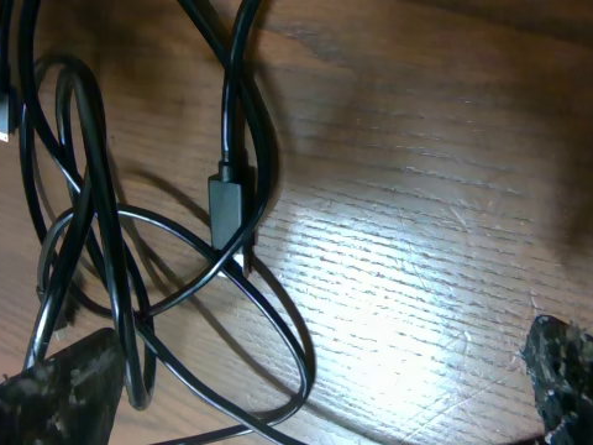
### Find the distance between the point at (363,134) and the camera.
Maybe 11.8 centimeters.

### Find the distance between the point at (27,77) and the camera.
Maybe 15.8 centimeters.

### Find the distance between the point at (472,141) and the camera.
Maybe 10.7 centimeters.

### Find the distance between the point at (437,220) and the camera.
Maybe 11.8 centimeters.

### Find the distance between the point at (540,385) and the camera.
Maybe 8.6 centimeters.

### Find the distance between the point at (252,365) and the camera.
Maybe 16.7 centimeters.

